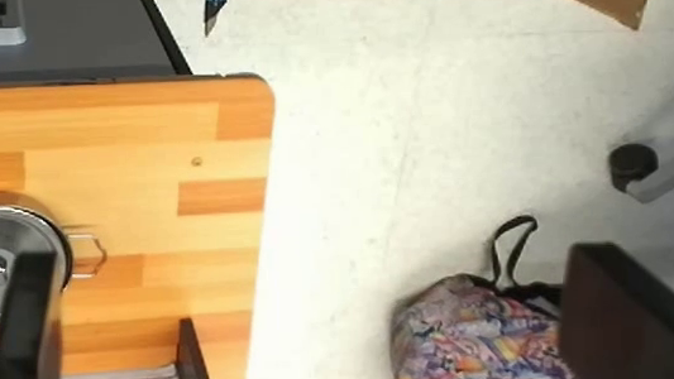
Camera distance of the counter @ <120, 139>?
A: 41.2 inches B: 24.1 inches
B
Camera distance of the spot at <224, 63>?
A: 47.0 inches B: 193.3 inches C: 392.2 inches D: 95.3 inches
A
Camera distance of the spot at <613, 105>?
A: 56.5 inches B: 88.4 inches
A
